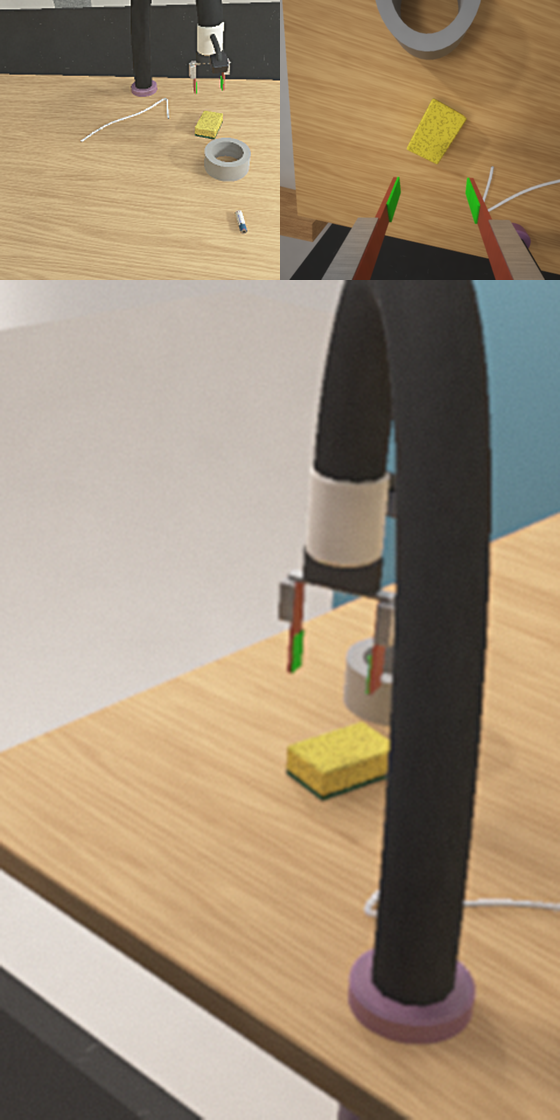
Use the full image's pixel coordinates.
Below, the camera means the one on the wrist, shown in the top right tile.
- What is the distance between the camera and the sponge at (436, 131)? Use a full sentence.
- Along the camera's viewing axis, the sponge at (436, 131) is 0.203 m out.
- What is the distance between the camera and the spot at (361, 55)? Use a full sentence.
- Along the camera's viewing axis, the spot at (361, 55) is 0.207 m out.
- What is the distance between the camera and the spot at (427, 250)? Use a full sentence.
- Along the camera's viewing axis, the spot at (427, 250) is 0.534 m out.
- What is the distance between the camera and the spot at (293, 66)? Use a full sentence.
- Along the camera's viewing axis, the spot at (293, 66) is 0.223 m out.
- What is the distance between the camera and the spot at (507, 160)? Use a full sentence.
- Along the camera's viewing axis, the spot at (507, 160) is 0.240 m out.
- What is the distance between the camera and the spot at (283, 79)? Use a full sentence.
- Along the camera's viewing axis, the spot at (283, 79) is 1.088 m out.
